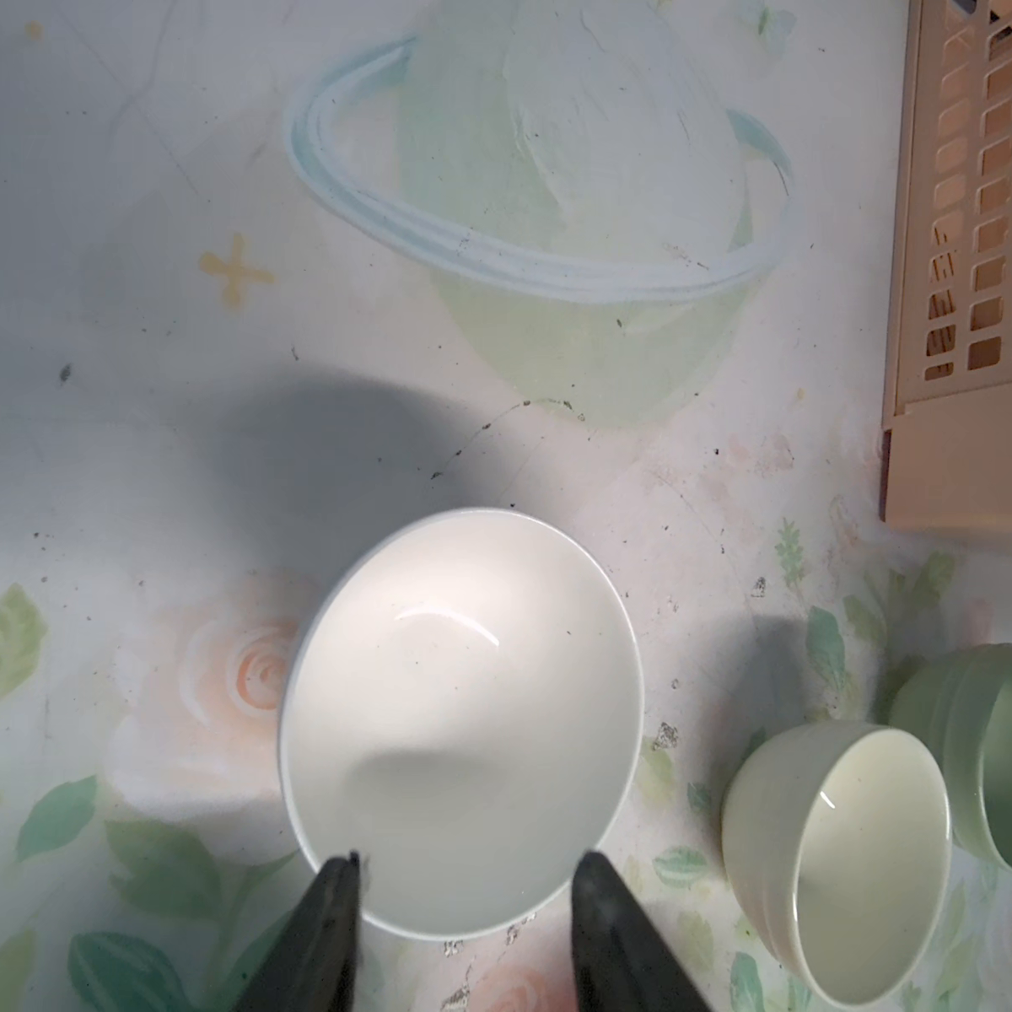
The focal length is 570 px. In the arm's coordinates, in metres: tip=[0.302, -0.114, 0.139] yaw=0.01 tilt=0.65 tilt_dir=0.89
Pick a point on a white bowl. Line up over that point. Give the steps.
White bowl: at (463, 702)
Going straight down, the gripper lands at: (331, 707)
Offset right in the picture ≈ 0.056 m
Offset up in the picture ≈ -0.009 m
Picture right, in the arm's axes = (cos(yaw), sin(yaw)) = (cos(0.01), sin(0.01)) = (1.000, 0.010)
Picture up, in the arm's axes = (-sin(yaw), cos(yaw)) = (-0.010, 1.000)
Move = offset right × picture right + offset up × picture up = 0.056 × (1.000, 0.010) + (-0.009) × (-0.010, 1.000) = (0.056, -0.008) m
Goal = tip + move = (0.302, -0.114) + (0.056, -0.008) = (0.358, -0.122) m
Distance to move = √(0.056² + (-0.008)²) = 0.057 m
Lined up to begin with (within 0.02 m)? 0.057 ≥ 0.02, so no
